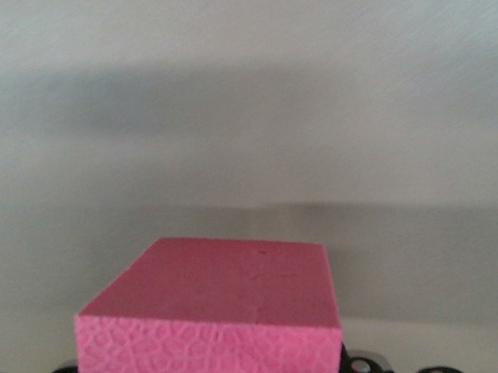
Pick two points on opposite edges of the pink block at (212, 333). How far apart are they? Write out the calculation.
Actual span ≈ 5.7 cm
Edges: (77, 333), (341, 333)
Apparent span = 341 - 77 = 264 px
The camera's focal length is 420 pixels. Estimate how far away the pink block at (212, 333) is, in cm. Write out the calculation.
Distance from the camera = focal length × actual span / apparent span = 420 × 5.7 / 264 = 9.1 cm
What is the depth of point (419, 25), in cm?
17.1
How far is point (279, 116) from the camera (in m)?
0.188
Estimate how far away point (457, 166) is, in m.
0.184
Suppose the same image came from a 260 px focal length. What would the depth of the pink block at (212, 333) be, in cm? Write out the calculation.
Distance from the camera = focal length × actual span / apparent span = 260 × 5.7 / 264 = 5.6 cm
